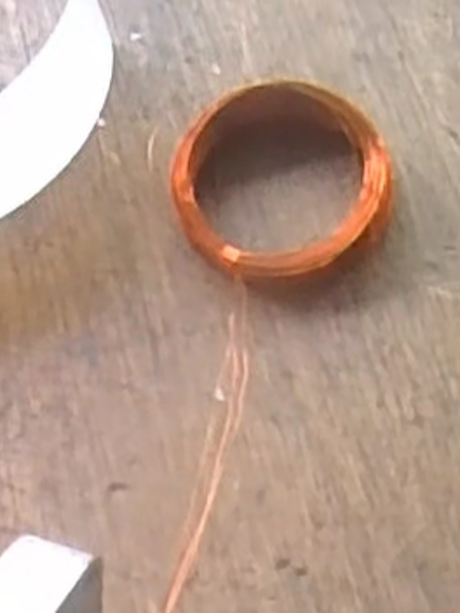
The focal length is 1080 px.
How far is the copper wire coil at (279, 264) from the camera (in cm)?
27.4
